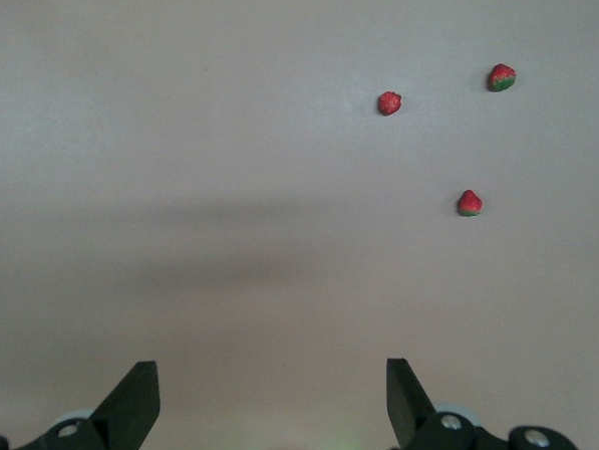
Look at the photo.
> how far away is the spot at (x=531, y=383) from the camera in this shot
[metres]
Roughly 0.644 metres
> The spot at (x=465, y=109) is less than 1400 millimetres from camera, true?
Yes
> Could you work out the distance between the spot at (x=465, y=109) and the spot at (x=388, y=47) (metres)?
Roughly 0.144 metres
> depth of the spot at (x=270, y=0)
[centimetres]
Roughly 54.8 centimetres
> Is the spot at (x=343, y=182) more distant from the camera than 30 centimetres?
Yes
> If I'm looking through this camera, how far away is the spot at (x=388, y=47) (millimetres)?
Roughly 554 millimetres
